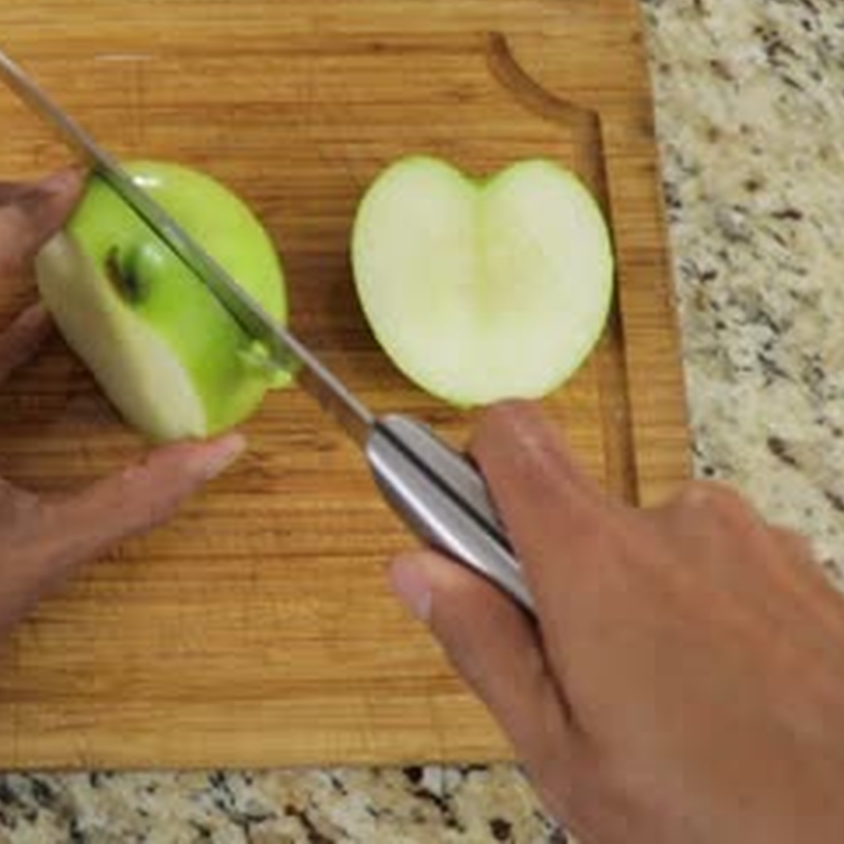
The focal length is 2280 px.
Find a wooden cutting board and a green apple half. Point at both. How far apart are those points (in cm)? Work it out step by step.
Wooden cutting board: at (271, 530), depth ≈ 72.1 cm
Green apple half: at (162, 302), depth ≈ 69.0 cm
Difference in the image plane ≈ 7.9 cm
Depth difference = 72.1 - 69.0 = 3.1 cm
Distance = sqrt(difference in the image plane^2 + depth difference^2) = sqrt(7.9^2 + 3.1^2) = 8.5 cm
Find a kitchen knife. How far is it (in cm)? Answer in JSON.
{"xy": [386, 439], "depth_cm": 59.0}
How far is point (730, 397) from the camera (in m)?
0.746
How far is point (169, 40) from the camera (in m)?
0.758
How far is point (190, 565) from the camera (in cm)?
71.9
